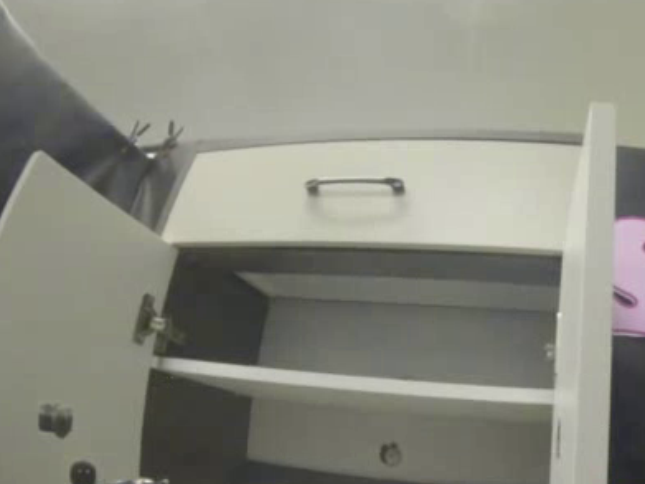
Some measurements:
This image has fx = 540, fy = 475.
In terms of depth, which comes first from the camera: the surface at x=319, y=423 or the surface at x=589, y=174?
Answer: The surface at x=589, y=174.
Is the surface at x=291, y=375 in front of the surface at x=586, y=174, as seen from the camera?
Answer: No.
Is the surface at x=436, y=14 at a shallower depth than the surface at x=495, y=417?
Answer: No.
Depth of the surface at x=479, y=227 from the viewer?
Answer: 20.0 inches.
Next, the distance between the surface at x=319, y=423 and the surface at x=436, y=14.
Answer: 73.8 inches.
